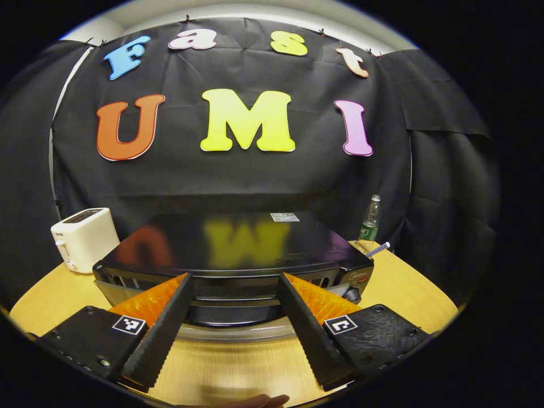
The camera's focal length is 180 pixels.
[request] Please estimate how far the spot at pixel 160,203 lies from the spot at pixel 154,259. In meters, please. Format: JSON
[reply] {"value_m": 0.456}
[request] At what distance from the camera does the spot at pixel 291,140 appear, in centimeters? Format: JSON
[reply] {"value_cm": 59.6}
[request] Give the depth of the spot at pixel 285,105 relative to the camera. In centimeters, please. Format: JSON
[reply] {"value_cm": 56.9}
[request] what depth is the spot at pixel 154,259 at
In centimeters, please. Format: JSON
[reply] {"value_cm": 15.7}
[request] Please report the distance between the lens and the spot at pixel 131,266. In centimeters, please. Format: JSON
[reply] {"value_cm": 13.6}
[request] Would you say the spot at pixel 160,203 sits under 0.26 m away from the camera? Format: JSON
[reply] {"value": false}
